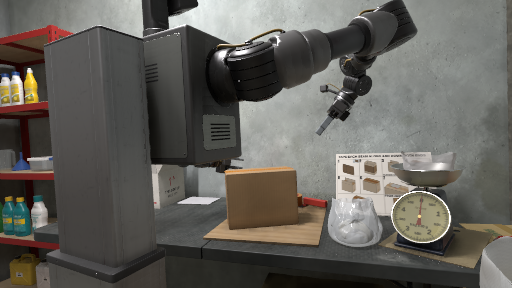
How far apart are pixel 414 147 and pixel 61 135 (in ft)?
4.857

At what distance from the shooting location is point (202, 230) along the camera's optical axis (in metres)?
1.189

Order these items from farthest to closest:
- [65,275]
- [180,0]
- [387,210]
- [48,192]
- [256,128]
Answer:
1. [48,192]
2. [256,128]
3. [387,210]
4. [180,0]
5. [65,275]

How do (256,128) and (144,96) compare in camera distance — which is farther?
(256,128)

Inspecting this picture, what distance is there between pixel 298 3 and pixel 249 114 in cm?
67.8

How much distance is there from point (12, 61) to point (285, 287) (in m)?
2.640

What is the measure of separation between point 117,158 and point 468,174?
5.077 ft

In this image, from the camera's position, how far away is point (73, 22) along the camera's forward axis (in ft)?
6.991

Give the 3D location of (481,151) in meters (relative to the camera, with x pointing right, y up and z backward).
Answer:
(1.071, -0.036, -1.357)

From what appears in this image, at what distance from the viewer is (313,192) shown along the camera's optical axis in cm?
162.4

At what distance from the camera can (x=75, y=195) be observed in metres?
0.536

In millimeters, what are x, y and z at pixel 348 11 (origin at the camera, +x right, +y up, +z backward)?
(489, 701, -1513)

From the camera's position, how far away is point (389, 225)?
1.135m

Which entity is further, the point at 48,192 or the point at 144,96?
the point at 48,192

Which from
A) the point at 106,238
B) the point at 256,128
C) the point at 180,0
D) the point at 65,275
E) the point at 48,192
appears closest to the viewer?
the point at 106,238

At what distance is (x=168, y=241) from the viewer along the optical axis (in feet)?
3.554

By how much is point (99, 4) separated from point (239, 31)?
1119 mm

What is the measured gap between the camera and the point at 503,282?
46.6 centimetres

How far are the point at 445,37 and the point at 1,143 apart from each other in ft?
10.191

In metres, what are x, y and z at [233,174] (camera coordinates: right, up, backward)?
(-0.090, -0.121, -1.138)

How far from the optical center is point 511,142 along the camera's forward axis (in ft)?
4.289

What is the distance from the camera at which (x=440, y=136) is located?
4.619 feet

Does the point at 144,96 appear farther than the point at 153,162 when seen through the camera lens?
No
